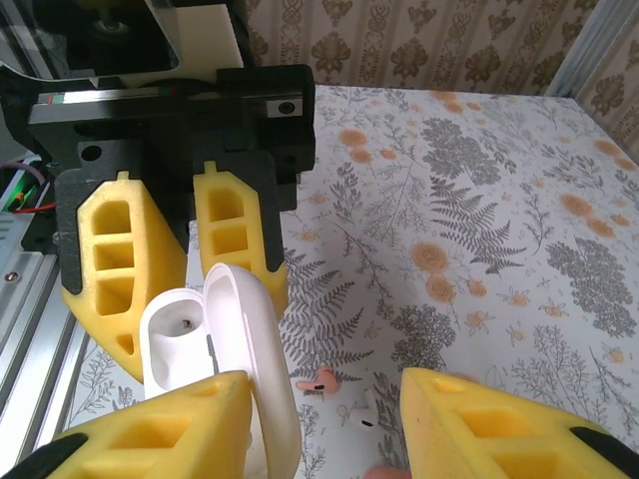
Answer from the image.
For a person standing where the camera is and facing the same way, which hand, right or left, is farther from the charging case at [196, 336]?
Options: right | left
right
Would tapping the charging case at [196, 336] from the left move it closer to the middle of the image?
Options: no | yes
yes
